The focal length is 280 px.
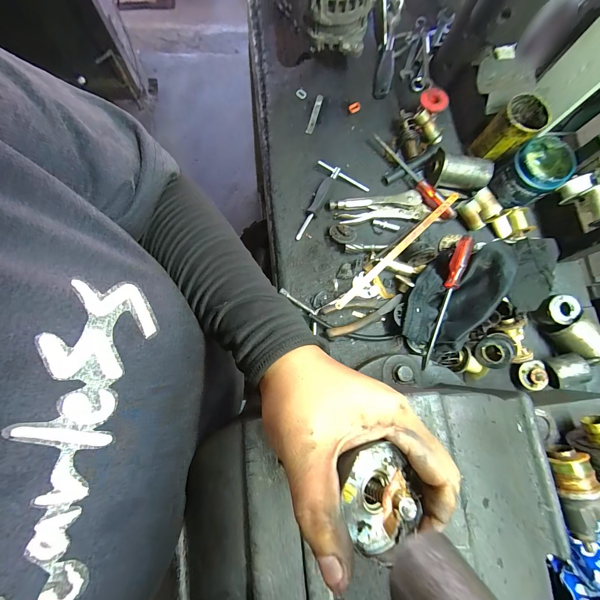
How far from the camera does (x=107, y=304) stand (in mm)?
153

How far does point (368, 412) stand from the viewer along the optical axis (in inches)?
5.61

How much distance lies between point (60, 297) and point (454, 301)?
0.492 metres

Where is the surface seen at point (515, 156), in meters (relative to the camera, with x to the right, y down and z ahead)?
(0.376, -0.250, 0.489)

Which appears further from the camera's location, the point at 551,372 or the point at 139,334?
the point at 551,372

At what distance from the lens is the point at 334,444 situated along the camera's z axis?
0.444 feet

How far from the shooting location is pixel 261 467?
0.189 metres

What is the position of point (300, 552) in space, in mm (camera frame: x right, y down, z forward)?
(0, 161, 179)

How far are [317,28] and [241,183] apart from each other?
0.944 metres

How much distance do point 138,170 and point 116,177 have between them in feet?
0.090

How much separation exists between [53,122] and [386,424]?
9.76 inches

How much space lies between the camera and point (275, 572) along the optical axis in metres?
0.174

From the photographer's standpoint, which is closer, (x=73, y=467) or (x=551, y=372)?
(x=73, y=467)

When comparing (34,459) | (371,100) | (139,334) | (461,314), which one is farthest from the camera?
(371,100)

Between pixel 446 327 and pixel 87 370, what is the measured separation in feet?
1.502

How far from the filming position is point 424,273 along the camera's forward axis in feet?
1.579

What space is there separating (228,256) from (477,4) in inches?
23.18

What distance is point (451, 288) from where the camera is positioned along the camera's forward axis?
17.89 inches

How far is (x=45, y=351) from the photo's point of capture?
5.04 inches

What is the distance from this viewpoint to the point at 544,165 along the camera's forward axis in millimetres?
504

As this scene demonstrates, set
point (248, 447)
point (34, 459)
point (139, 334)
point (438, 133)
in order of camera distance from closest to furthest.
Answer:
point (34, 459), point (139, 334), point (248, 447), point (438, 133)

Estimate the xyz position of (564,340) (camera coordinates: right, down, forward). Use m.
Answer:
(0.447, 0.069, 0.473)

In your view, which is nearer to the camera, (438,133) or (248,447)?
(248,447)
